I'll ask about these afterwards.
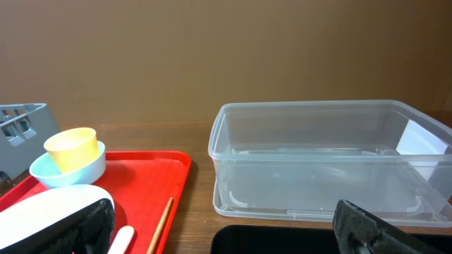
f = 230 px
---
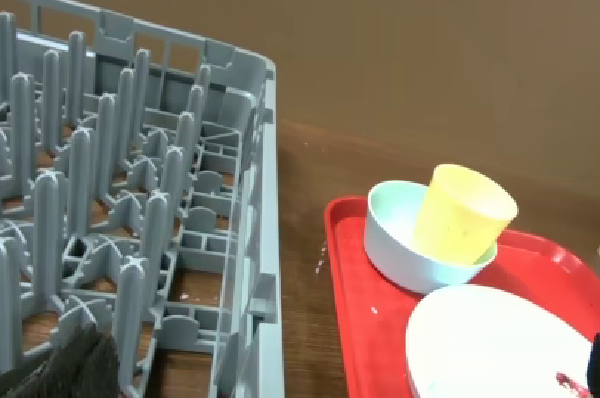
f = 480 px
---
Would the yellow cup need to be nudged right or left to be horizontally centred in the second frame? left
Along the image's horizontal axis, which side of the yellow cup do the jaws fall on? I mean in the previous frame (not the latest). right
